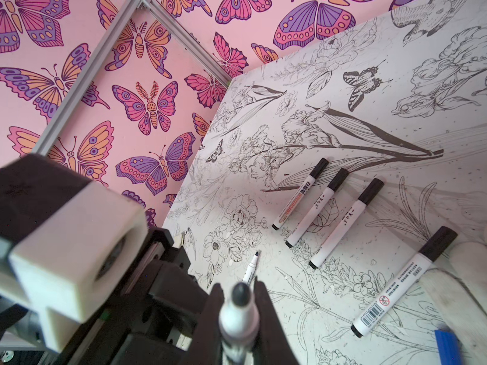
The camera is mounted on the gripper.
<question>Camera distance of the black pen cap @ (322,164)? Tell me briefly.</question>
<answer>13.1 in or so.</answer>
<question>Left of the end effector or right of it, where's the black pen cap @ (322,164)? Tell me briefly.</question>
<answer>Looks like right.</answer>
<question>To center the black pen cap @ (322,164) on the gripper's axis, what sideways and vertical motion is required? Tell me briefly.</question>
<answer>It's 5.3 in right and 1.6 in down.</answer>
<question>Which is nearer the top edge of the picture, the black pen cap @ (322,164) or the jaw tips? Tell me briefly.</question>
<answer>The black pen cap @ (322,164) is closer to the top edge than the jaw tips.</answer>
